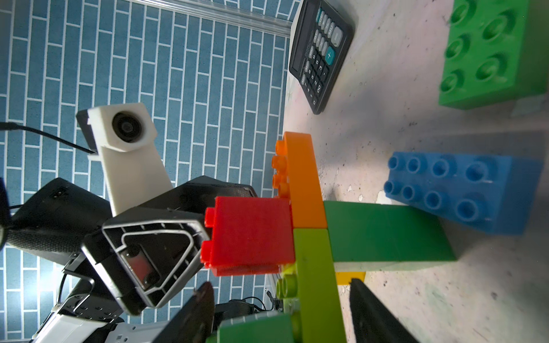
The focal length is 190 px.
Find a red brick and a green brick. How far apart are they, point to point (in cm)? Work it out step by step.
Red brick: at (249, 234), depth ≈ 9.4 cm
Green brick: at (386, 234), depth ≈ 10.9 cm
Gap in the image plane ≈ 7.5 cm
Depth gap = 10.9 - 9.4 = 1.5 cm
Straight-line distance = sqrt(gap in the image plane^2 + depth gap^2) = sqrt(7.5^2 + 1.5^2) = 7.6 cm
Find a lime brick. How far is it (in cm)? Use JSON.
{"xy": [312, 267], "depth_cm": 9.1}
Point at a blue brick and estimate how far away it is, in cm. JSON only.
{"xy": [463, 192], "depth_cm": 9.2}
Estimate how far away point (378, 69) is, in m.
0.190
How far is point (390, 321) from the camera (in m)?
0.068
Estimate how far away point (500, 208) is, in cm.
7.9
